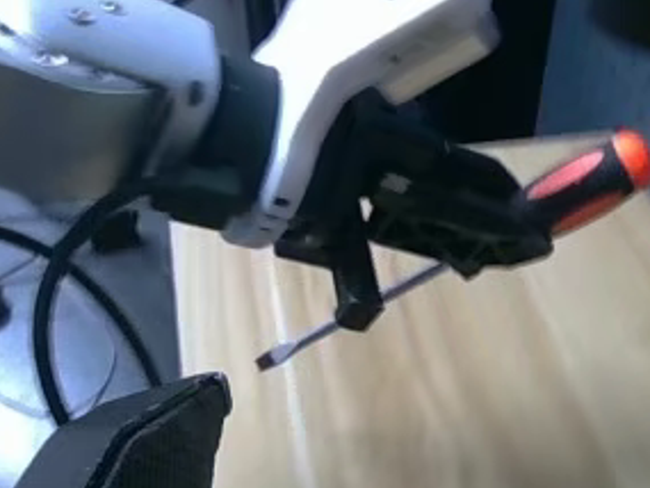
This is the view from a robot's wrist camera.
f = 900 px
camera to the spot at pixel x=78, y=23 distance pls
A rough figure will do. 10 inches
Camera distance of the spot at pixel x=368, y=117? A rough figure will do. 11 inches
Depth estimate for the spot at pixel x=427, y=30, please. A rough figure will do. 10 inches
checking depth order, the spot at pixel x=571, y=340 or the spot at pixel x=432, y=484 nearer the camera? The spot at pixel x=432, y=484
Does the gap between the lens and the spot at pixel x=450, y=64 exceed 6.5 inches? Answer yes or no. Yes
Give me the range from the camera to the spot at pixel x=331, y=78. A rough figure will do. 10 inches
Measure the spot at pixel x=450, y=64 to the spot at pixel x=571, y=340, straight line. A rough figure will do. 9 inches
